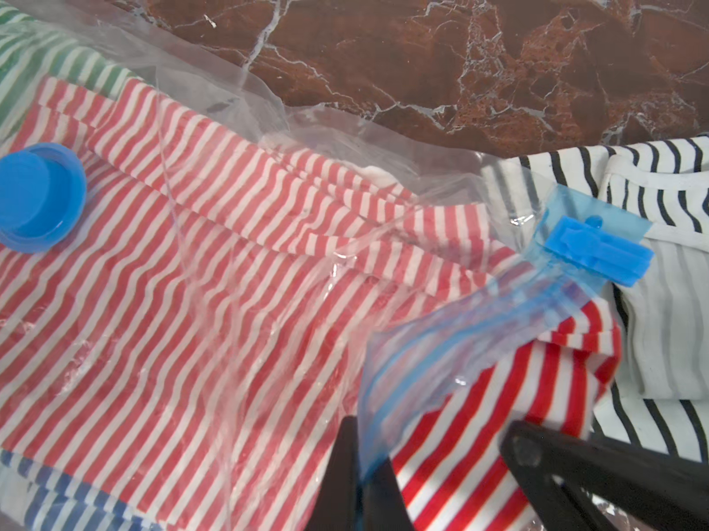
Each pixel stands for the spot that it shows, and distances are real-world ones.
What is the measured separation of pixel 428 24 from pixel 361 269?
0.201 metres

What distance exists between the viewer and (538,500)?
0.311 ft

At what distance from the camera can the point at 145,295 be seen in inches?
6.11

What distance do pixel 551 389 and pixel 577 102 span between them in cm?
23.0

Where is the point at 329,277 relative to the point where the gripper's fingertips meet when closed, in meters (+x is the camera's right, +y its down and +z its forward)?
(-0.014, -0.044, 0.062)

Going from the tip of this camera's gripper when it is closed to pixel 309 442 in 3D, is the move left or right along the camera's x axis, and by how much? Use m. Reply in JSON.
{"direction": "left", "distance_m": 0.022}

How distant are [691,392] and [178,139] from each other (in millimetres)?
328

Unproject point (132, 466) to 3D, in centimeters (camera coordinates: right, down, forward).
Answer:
(-10.5, 8.9, 14.2)

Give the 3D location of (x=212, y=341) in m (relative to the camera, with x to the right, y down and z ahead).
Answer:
(-0.072, 0.036, 0.153)

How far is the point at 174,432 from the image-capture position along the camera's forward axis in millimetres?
144

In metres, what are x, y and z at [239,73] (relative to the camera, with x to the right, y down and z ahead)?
(-0.080, -0.126, 0.208)

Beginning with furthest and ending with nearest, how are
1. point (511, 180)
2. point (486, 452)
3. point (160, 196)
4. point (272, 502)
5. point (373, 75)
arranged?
point (373, 75), point (511, 180), point (160, 196), point (272, 502), point (486, 452)

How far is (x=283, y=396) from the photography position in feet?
0.484

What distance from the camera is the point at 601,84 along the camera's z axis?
0.239 metres

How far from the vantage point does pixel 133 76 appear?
18.0 centimetres

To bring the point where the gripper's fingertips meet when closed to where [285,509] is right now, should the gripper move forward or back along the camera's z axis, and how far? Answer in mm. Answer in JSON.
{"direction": "forward", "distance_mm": 41}

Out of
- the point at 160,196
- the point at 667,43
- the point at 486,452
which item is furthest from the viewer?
the point at 667,43

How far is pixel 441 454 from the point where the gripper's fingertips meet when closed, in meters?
0.052

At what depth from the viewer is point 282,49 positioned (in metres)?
0.215

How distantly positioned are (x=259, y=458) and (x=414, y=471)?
7.2 centimetres

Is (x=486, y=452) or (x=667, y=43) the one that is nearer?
(x=486, y=452)

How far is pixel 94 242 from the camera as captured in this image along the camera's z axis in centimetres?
15.8

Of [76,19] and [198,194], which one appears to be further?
[76,19]

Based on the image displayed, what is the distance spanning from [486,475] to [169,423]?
0.144 m

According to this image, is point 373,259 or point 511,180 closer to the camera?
point 373,259

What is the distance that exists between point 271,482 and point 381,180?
0.514 ft

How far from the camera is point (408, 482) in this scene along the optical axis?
12.7 centimetres
